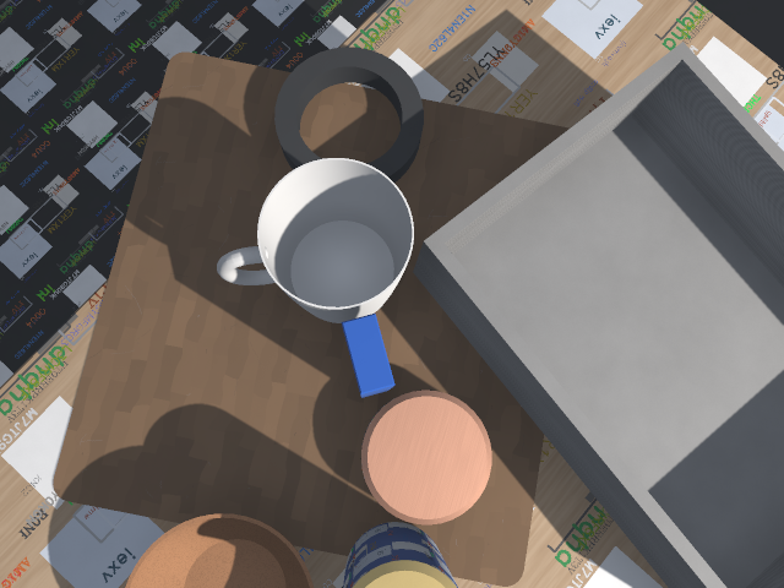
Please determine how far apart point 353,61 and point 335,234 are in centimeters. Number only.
12.6
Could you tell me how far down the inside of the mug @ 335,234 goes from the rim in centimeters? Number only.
10.5
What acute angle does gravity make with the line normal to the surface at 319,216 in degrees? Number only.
86
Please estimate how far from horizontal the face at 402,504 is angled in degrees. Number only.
1
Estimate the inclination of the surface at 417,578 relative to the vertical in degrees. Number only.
89
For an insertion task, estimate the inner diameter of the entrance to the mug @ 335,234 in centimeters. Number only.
8.6
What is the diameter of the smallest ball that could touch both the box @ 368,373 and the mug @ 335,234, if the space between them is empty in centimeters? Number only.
0.7
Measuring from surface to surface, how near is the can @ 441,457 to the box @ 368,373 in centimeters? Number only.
0.7
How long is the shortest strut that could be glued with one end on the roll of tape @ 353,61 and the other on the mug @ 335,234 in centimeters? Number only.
1.6
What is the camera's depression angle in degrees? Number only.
80
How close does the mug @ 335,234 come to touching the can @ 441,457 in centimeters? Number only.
5.7
